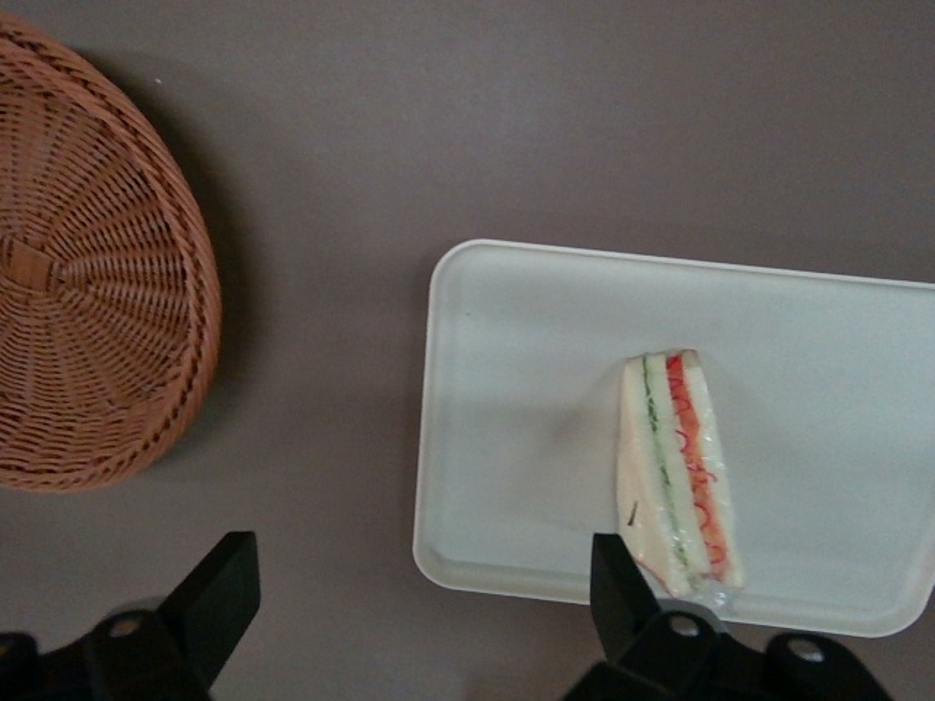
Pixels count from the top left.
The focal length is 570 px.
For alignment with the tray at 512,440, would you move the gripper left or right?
Right.
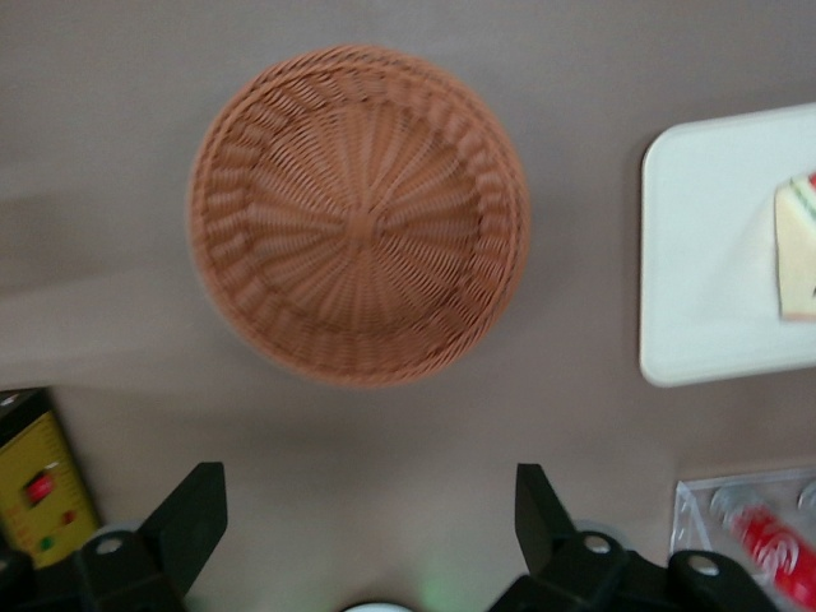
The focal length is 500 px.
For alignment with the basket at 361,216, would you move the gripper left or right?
Left.
